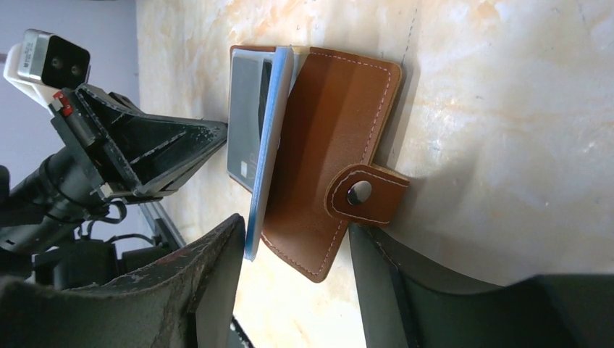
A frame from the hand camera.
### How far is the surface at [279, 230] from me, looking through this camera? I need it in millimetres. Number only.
166

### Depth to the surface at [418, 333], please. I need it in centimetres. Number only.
6.5

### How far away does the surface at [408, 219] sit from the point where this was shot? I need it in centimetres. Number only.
13.0

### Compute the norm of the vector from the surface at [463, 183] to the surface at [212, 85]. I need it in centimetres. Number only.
24.6

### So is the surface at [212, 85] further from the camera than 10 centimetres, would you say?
yes

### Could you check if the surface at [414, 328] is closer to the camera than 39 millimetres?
no

